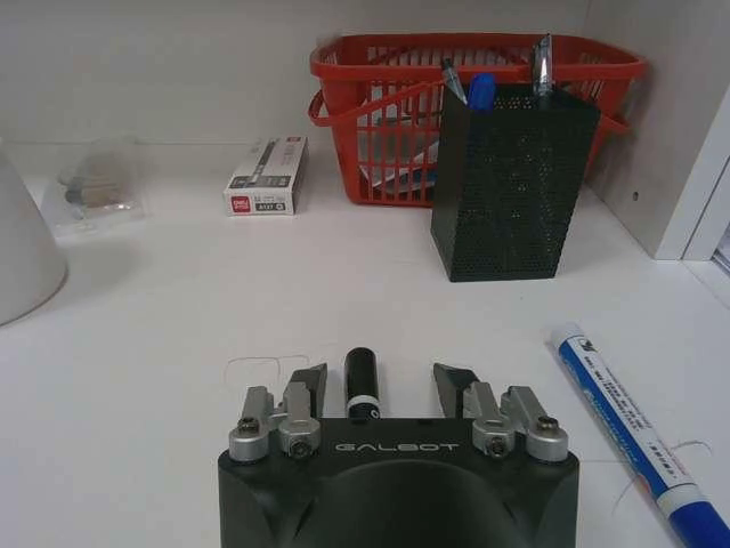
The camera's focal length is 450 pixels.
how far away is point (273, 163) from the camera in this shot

16.1 inches

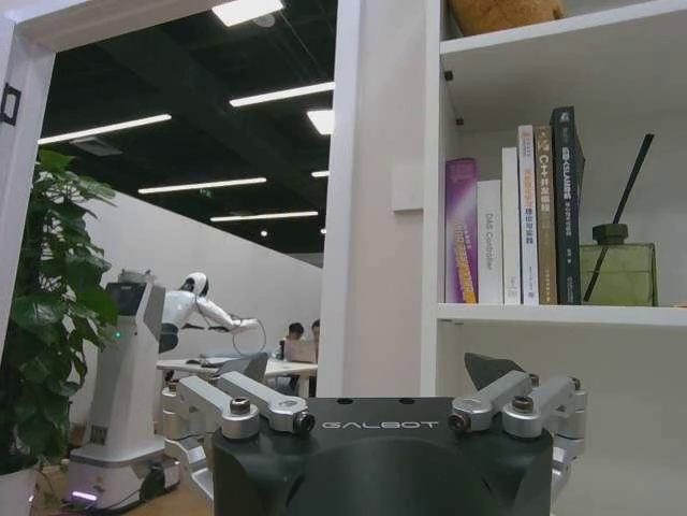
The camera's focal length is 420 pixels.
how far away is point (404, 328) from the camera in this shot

29.6 inches

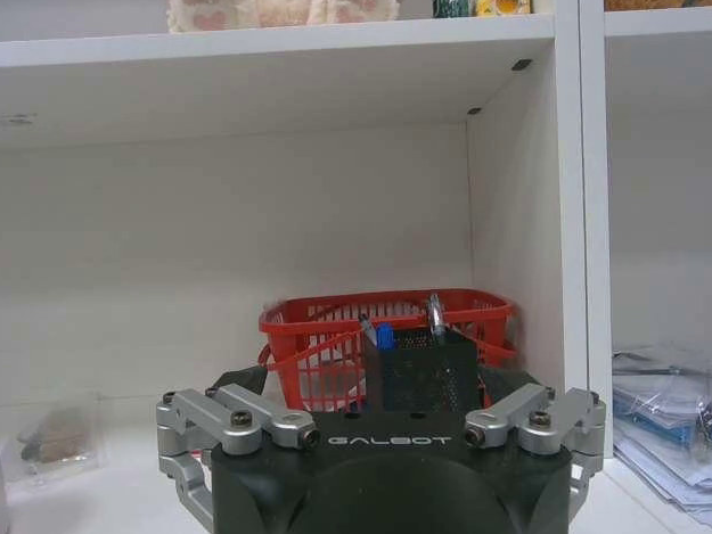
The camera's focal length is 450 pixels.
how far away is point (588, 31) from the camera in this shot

13.0 inches

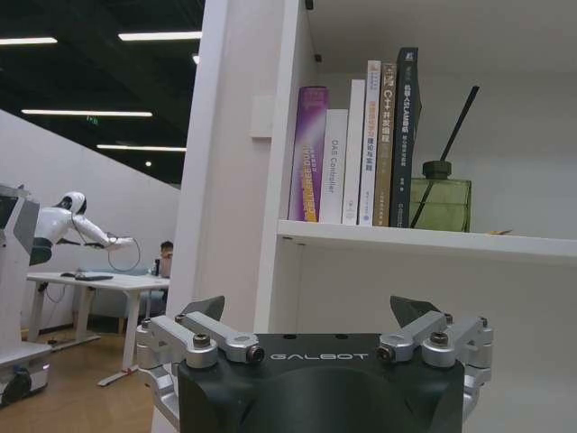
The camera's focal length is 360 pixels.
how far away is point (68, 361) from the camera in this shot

113.7 inches

